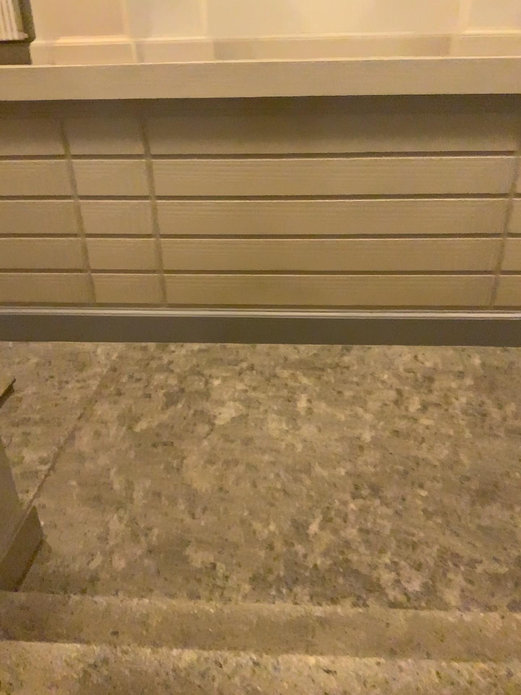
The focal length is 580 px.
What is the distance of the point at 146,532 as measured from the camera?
307 centimetres

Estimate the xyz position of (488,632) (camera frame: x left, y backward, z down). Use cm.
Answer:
(-94, -236, 120)

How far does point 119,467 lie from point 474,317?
306 cm

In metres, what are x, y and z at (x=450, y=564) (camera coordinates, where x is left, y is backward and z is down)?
(-0.94, -2.84, 1.11)

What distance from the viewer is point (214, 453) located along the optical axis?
3660 mm

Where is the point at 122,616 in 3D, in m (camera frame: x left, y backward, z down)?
(0.58, -2.46, 1.18)

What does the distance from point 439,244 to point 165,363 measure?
237 cm

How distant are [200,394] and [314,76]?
7.77ft

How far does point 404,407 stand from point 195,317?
1.90 meters

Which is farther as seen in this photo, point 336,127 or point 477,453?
point 336,127

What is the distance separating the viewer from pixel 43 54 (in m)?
4.05

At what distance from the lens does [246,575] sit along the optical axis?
276 cm

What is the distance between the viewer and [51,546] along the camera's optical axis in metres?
3.00

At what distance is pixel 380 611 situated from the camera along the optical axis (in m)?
2.50

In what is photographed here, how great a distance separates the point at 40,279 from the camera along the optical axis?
484 centimetres

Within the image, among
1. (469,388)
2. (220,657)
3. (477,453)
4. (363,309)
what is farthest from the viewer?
(363,309)

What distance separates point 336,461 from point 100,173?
9.06 ft

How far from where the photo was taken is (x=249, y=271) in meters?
4.72

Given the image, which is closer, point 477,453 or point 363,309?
point 477,453

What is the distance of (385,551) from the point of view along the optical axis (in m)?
2.94

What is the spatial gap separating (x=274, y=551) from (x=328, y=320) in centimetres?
236

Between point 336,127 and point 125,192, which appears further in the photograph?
point 125,192

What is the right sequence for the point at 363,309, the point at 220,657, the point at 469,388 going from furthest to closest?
the point at 363,309
the point at 469,388
the point at 220,657
